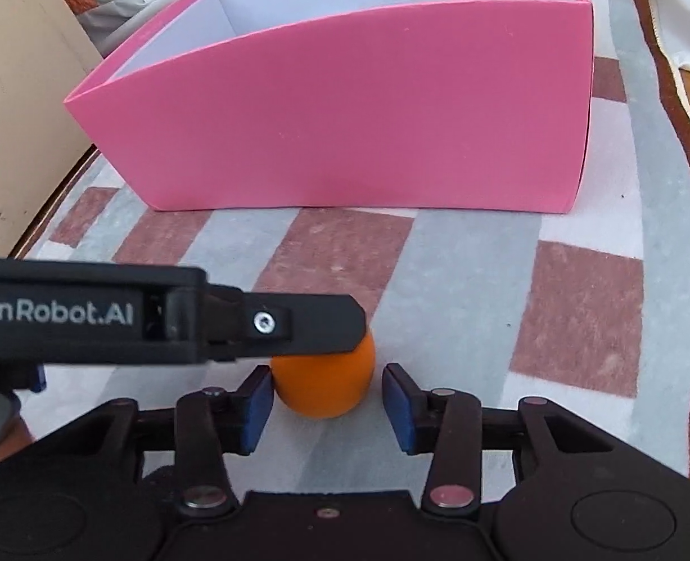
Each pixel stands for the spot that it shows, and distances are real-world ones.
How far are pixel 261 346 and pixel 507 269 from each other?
0.415ft

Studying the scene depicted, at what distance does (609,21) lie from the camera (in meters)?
0.270

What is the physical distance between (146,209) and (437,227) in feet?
0.721

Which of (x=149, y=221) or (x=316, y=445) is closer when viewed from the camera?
(x=316, y=445)

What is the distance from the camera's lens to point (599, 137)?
213 mm

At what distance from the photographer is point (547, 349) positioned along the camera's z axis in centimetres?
15.8

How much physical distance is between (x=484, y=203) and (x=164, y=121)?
175 millimetres

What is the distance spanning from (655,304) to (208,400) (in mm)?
184

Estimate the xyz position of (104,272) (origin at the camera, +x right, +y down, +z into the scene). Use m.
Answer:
(-0.043, -0.001, 0.066)

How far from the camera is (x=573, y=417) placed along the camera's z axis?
0.267 ft

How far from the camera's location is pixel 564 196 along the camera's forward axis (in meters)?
0.180

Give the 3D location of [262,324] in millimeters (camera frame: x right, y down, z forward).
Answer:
(-21, 11, 105)

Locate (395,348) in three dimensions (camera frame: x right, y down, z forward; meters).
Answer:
(0.022, 0.029, 0.179)

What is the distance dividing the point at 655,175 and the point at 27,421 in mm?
425

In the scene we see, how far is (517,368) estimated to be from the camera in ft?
0.519

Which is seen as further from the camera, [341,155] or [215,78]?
[341,155]

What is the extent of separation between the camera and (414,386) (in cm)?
11.5

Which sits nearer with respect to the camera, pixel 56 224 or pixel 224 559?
pixel 224 559

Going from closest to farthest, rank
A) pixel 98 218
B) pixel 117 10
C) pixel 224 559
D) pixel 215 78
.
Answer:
pixel 224 559 < pixel 215 78 < pixel 98 218 < pixel 117 10

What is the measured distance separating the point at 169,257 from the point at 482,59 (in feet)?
0.705

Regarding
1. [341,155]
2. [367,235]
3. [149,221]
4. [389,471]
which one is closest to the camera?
[389,471]

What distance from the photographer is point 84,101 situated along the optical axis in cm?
19.7

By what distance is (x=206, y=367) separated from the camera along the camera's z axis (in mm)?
200
